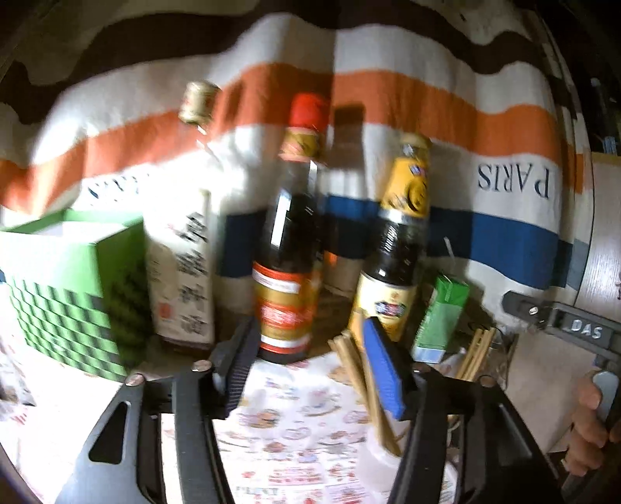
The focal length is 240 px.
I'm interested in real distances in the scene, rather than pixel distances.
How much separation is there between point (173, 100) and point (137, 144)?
6.6 cm

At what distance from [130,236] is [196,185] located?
7.5 cm

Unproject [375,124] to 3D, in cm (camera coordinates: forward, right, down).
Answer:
(20.0, 6.5, -13.1)

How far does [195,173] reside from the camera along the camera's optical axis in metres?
0.199

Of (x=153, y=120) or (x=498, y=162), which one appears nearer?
(x=153, y=120)

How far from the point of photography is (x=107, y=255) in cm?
12.7

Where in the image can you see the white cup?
(382, 463)

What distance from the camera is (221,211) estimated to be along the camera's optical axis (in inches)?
8.19

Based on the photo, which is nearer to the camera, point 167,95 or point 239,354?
point 239,354

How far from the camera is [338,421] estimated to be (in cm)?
23.8

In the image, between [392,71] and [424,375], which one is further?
[392,71]

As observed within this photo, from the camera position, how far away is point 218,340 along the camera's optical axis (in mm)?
231

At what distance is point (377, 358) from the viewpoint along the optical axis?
0.092 m

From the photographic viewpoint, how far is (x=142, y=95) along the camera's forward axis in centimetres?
15.9

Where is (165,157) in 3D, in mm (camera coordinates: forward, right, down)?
(228, -170, -120)

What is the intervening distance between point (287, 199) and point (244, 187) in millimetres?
42

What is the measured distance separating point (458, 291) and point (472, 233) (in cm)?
9.7

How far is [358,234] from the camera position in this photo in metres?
0.243
